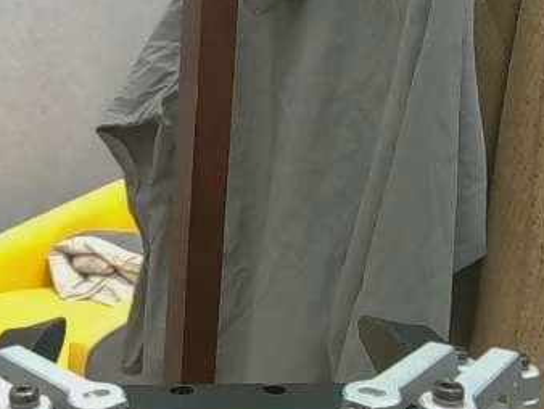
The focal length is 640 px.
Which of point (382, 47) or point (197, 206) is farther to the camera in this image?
point (197, 206)

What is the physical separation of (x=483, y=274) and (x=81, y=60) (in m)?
2.150

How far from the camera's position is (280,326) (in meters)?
0.510

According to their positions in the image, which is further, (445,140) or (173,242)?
(173,242)

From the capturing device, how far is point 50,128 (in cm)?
226.7

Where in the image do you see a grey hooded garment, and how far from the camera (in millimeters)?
[356,97], 473 millimeters

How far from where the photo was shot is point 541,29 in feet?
1.457

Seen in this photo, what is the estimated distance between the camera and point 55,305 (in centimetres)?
173.3

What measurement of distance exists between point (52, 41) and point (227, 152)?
1.906m

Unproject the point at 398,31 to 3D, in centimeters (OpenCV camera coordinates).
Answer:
(8.6, -12.0, 45.0)

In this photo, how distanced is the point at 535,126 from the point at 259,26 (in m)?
0.252

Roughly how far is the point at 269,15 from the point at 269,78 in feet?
0.184

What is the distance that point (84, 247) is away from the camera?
1871 mm

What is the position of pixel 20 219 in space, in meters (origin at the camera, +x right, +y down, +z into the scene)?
(-0.913, 0.057, 2.207)

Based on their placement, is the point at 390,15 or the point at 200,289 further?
the point at 200,289

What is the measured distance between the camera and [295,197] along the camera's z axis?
507 mm

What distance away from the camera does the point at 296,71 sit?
0.514m

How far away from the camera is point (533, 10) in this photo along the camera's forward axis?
44.7cm
